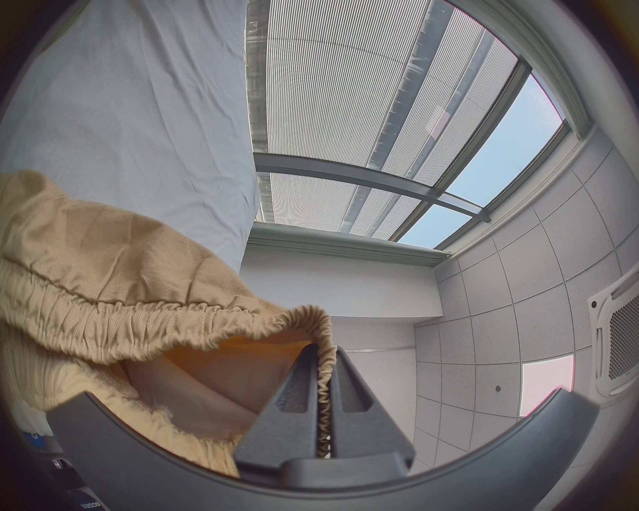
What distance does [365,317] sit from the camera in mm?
2024

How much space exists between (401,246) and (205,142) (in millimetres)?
2141

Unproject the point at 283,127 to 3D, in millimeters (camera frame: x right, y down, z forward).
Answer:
(-257, -925, 1057)

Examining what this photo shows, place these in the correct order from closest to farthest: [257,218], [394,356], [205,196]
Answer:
[205,196] < [257,218] < [394,356]

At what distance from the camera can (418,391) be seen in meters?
2.251

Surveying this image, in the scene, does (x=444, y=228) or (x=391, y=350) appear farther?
(x=391, y=350)

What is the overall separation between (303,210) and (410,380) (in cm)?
323.4

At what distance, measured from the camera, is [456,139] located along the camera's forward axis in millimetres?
972

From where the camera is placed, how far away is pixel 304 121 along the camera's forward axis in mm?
1021

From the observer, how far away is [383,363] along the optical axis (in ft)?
8.100

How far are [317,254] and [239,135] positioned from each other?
160.0 cm

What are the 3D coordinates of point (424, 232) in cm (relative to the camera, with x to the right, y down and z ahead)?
(138.9, -30.7, 204.8)

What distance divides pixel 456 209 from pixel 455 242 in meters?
0.899

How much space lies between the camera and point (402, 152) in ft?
3.878

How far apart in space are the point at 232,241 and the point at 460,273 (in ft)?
8.951

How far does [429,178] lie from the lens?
1.377 m

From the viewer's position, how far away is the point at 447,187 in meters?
1.355

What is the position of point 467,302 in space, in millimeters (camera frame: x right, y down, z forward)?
(1972, 627, 1799)

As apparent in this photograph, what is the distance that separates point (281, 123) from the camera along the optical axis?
3.363 feet

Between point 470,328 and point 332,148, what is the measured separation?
2611 mm

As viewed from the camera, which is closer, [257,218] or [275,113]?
[275,113]

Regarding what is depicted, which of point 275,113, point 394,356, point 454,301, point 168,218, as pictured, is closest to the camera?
point 168,218

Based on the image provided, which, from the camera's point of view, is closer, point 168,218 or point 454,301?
point 168,218
